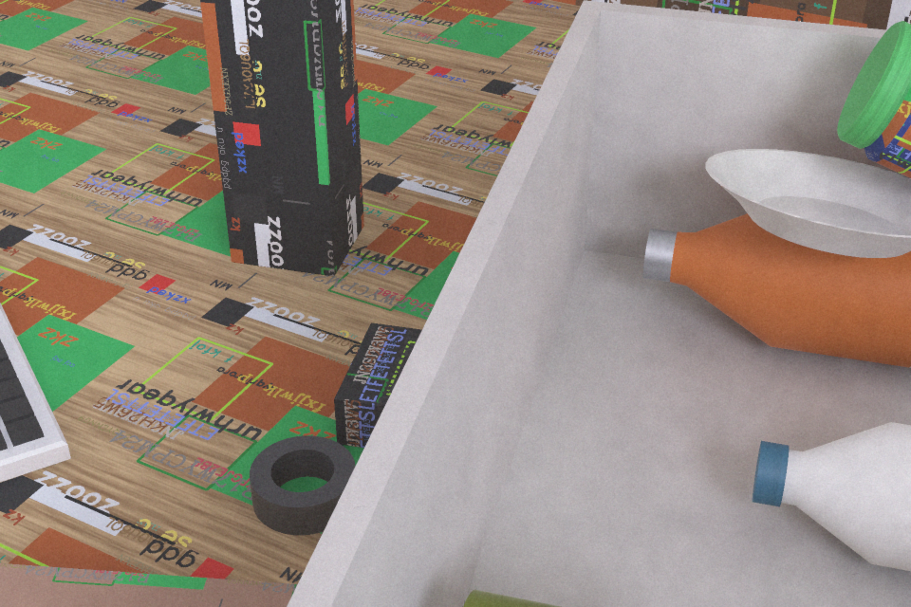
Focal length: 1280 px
1. Need the closer of point (471, 144) and the plate at (820, 200) to the camera.
The closer one is the plate at (820, 200).
2. Could you check if point (19, 556) is closer to the camera than 110 cm?
yep
3. Estimate depth: point (700, 510). In cm, please. No need to be exact.
About 64 cm from the camera.
4. What is the depth separation between point (771, 506) and point (298, 90), the farther of the two (cm)? No need to be exact.
Point (298, 90) is farther by 11 cm.
5. Camera distance of point (881, 329) (cm)? No need to be exact.
About 70 cm from the camera.
